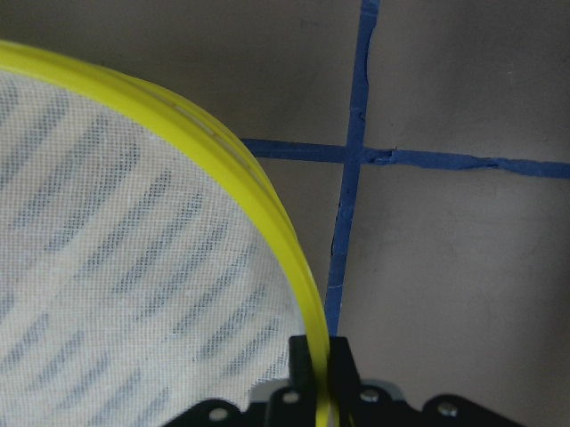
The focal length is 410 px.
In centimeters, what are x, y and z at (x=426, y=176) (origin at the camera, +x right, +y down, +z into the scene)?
(8.5, -2.3, 25.0)

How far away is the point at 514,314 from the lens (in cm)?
28.6

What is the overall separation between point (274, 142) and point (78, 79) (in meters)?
0.133

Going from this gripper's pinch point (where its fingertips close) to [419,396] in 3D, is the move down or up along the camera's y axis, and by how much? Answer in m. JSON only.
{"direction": "down", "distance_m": 0.071}

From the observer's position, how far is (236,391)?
0.175m

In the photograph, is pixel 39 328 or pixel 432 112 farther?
pixel 432 112

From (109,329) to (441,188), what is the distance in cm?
19.8

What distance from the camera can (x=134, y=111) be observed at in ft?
0.364

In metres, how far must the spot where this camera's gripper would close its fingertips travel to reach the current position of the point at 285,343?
0.016

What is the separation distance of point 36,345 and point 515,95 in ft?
0.911

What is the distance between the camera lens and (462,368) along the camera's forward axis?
11.51 inches

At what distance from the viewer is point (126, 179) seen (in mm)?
155

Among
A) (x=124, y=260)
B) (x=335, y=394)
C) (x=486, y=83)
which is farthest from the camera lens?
(x=486, y=83)

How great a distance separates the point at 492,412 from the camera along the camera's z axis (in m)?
0.104

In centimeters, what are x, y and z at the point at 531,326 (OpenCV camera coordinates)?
(17.3, 7.9, 29.1)

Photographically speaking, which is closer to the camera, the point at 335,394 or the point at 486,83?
the point at 335,394

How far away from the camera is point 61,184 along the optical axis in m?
0.153

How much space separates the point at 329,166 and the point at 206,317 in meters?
0.115

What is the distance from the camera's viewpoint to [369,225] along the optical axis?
0.253 metres

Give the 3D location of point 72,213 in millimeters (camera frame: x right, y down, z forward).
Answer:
(-81, -1, 156)

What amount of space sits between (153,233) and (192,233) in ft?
0.050

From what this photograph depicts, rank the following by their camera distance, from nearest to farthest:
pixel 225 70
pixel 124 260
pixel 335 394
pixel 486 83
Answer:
pixel 335 394
pixel 124 260
pixel 225 70
pixel 486 83

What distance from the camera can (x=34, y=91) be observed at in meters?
0.141

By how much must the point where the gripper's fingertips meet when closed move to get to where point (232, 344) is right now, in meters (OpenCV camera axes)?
(-0.035, -0.004, 0.011)

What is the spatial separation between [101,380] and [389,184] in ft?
0.594

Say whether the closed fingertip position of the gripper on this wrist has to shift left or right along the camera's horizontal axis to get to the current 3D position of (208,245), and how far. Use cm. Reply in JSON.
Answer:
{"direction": "left", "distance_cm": 4.2}

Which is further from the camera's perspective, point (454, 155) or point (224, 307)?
point (454, 155)
